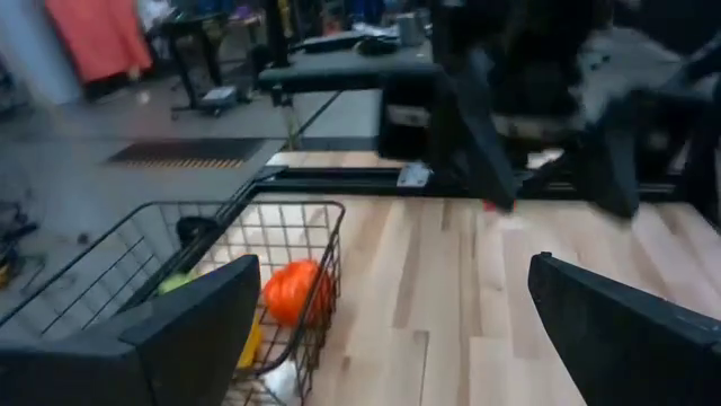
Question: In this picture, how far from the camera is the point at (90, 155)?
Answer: 352.0 cm

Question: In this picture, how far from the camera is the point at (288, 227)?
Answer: 59.5 cm

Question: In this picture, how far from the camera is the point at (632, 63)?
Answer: 22.7 cm

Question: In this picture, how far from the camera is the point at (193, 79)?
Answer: 431.9 cm

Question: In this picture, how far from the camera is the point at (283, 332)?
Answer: 43.2 cm

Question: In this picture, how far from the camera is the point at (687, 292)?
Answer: 41.0 cm

